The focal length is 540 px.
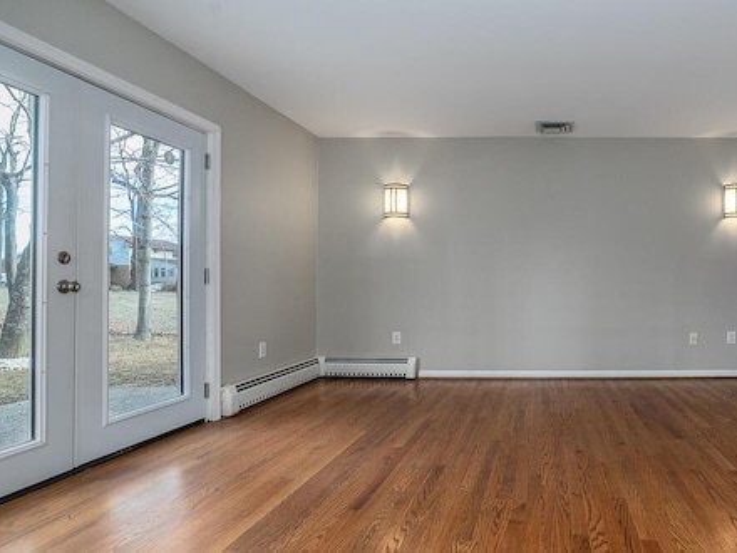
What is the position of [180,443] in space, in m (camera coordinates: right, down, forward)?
(-1.07, 0.95, 3.08)

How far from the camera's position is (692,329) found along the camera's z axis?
5.21 meters

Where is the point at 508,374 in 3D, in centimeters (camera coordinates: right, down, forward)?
(136, 96, 526)

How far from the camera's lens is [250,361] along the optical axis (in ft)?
13.5

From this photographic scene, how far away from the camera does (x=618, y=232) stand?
525 cm

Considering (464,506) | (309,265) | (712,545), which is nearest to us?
(712,545)

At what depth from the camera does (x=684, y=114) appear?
4.48m

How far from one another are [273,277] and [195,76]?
168 cm

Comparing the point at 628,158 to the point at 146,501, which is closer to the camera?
the point at 146,501

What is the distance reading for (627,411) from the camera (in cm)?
386

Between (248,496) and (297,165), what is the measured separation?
10.8 feet

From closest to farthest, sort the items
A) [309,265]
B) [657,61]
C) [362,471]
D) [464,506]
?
[464,506] → [362,471] → [657,61] → [309,265]

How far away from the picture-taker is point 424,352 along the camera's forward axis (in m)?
5.34

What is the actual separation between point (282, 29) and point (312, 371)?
3.05m

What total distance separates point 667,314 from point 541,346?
124 cm

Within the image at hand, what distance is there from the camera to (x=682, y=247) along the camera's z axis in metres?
5.22

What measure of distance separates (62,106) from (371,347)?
3.54 meters

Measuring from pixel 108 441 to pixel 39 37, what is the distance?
1.91 metres

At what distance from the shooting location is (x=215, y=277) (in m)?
3.61

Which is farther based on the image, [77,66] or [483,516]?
[77,66]

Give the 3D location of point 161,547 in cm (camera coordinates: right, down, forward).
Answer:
(-70, 92, 185)

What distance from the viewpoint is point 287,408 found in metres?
4.00
